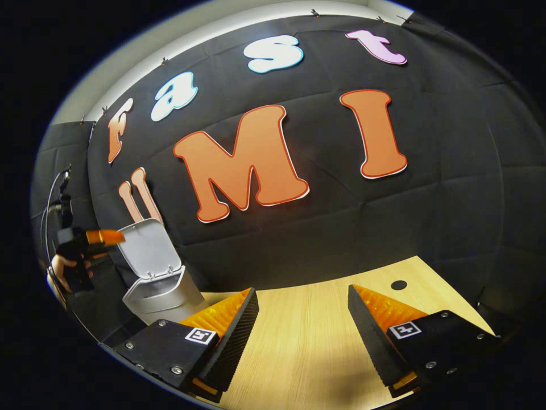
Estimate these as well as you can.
Prompt: Any idea how far the garbage bin located at (164, 296) is from the wooden desktop located at (306, 342)?
Response: Roughly 36.2 centimeters

Prompt: What's the distance from my viewpoint to the garbage bin located at (164, 296)?
Response: Roughly 29.2 centimeters

Prompt: When you look at this picture and think about how far things are from the camera, which would you say is nearer, the wooden desktop located at (306, 342) or point (255, 239)?
Response: The wooden desktop located at (306, 342)

